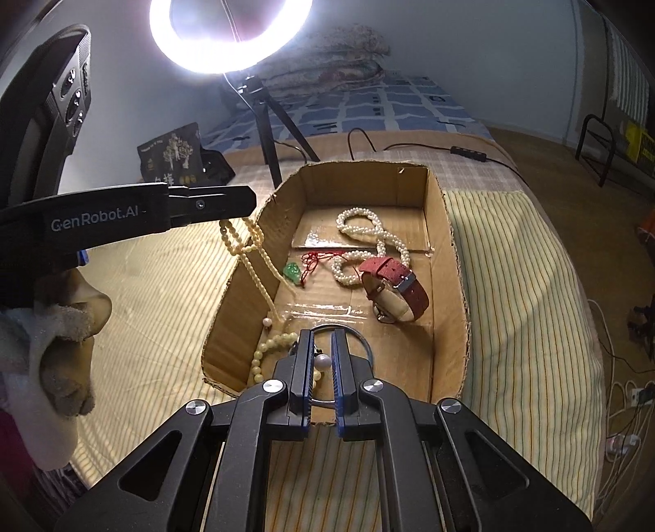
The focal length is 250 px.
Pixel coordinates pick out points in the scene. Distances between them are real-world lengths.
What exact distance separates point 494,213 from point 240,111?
1.152m

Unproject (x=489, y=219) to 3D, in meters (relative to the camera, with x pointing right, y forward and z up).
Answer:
(0.206, 0.256, 0.064)

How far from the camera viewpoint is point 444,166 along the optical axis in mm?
351

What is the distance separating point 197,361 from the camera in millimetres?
222

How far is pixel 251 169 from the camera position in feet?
1.519

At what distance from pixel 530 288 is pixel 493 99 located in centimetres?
162.3

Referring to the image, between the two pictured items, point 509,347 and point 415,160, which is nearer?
point 509,347

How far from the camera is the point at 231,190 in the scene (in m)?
0.128

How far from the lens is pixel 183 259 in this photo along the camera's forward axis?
327 millimetres

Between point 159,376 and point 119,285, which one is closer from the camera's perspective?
point 159,376

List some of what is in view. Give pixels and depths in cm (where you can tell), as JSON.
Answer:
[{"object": "green pendant", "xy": [291, 271], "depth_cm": 26.0}, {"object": "white pearl rope", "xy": [380, 249]}, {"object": "cream bead strand", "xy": [250, 268]}, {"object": "red-strapped watch", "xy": [395, 289], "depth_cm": 16.9}, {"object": "open cardboard box", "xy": [444, 229], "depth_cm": 19.9}, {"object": "loose pearl", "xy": [322, 361], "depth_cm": 19.3}]

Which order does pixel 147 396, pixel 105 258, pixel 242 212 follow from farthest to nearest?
pixel 105 258 → pixel 147 396 → pixel 242 212

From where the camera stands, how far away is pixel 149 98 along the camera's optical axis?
1.793 ft

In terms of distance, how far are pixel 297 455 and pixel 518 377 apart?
0.194 meters

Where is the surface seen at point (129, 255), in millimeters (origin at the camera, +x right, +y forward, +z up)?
(-362, 373, 31)

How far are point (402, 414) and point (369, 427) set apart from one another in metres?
0.011

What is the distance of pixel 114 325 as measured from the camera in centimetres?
27.6

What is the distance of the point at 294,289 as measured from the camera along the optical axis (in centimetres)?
24.9
